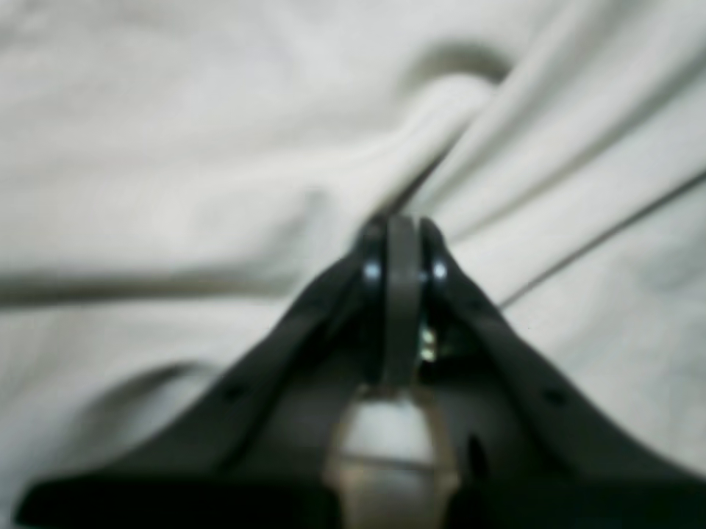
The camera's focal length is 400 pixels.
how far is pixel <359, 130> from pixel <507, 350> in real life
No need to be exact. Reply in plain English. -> Just about 8cm.
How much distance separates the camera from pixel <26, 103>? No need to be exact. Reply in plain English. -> Estimated at 12cm.
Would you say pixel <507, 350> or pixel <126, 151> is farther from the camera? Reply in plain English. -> pixel <126, 151>
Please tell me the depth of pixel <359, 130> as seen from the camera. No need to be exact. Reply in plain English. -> I'd say 12cm.
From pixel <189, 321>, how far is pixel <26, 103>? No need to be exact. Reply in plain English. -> Best guess: 7cm.
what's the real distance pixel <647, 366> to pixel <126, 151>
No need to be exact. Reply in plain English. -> Looks like 18cm.
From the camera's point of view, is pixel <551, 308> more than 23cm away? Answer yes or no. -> No.
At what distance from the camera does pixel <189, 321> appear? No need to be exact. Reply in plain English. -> Roughly 12cm from the viewpoint.
